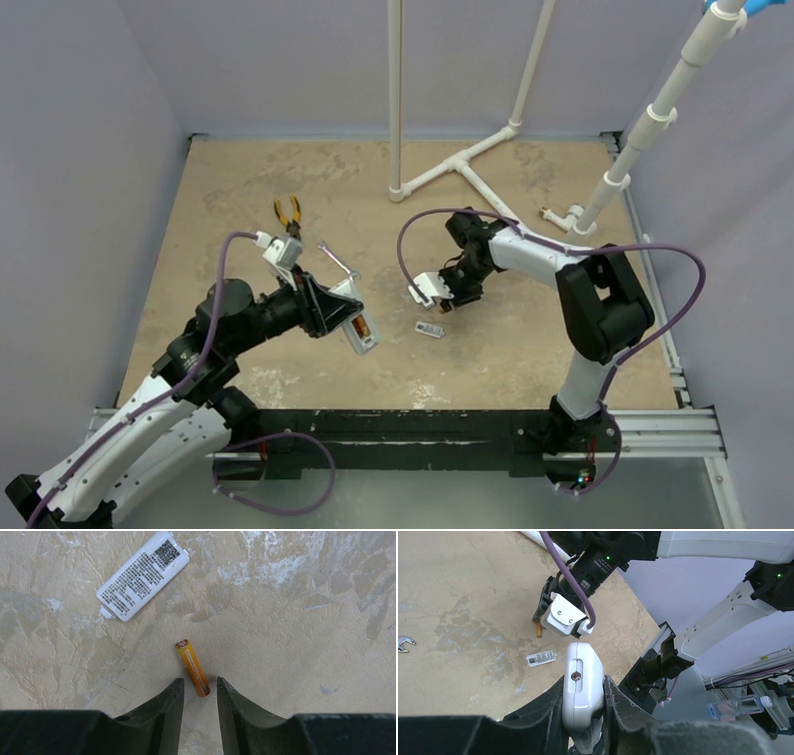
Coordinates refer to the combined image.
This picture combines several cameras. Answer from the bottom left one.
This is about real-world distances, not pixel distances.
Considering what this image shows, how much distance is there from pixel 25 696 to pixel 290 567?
0.670 ft

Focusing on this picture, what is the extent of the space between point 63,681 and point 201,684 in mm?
97

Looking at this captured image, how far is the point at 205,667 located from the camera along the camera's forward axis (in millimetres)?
150

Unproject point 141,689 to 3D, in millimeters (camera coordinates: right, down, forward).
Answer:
(-45, 32, 151)

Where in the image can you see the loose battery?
(191, 666)

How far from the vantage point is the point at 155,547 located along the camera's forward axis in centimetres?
11.7

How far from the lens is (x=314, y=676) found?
6.47 inches

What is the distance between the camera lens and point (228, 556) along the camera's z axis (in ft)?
0.410

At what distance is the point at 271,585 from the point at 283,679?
2.95 inches

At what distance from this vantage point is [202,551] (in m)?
0.122

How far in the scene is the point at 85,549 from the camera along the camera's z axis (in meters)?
0.115

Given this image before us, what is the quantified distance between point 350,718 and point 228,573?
112 mm

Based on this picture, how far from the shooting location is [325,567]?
0.440 ft

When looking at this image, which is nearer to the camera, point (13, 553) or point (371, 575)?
point (13, 553)

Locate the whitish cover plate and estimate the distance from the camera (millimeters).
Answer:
(142, 575), 120 millimeters

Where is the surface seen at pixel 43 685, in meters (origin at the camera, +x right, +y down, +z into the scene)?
(-0.112, 0.028, 0.141)

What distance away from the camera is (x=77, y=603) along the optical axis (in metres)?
0.125

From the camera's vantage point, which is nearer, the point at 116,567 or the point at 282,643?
the point at 116,567

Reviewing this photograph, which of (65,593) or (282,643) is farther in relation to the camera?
(282,643)
